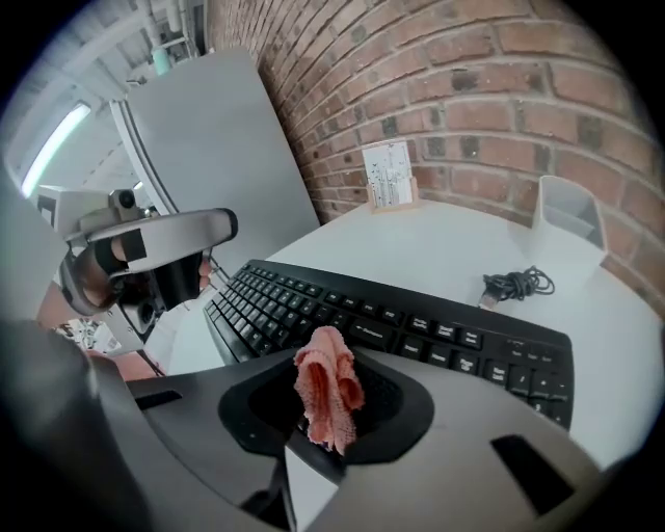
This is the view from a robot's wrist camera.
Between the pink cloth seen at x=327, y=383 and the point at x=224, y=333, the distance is 6.4 inches.
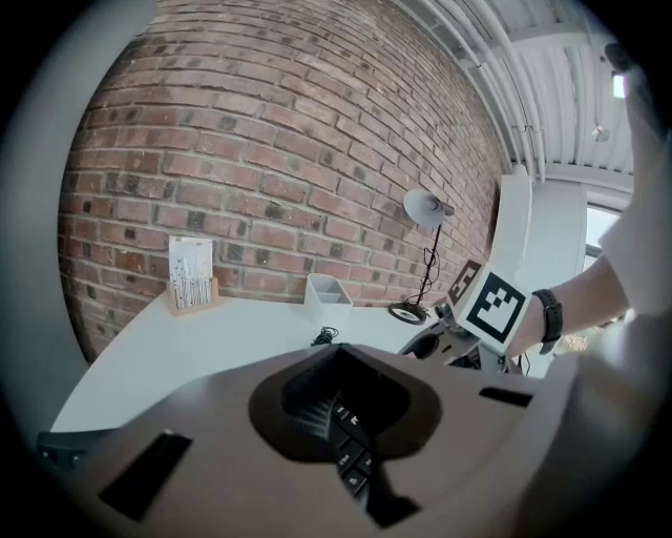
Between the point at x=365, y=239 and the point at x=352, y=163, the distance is 8.9 inches.
